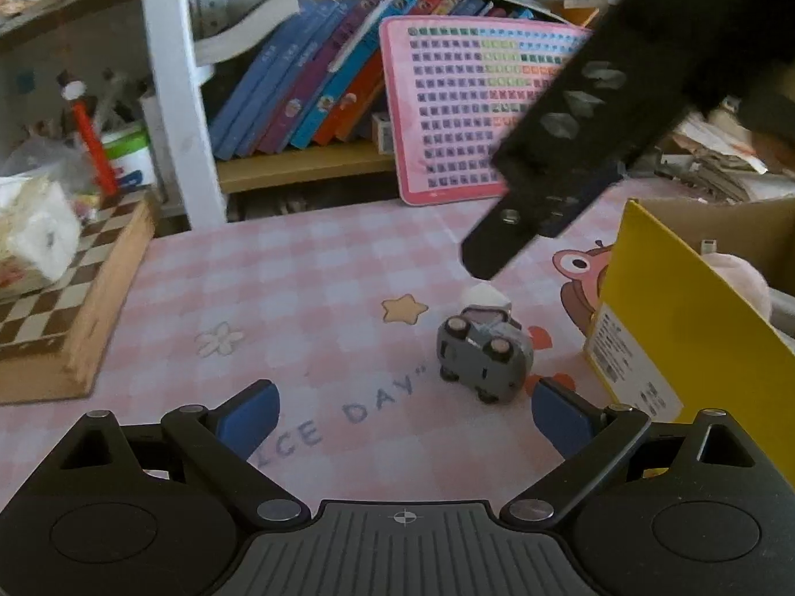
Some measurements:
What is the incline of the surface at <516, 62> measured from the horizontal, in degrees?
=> 65°
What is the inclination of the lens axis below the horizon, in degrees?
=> 39°
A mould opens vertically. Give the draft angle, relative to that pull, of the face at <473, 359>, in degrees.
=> 7°
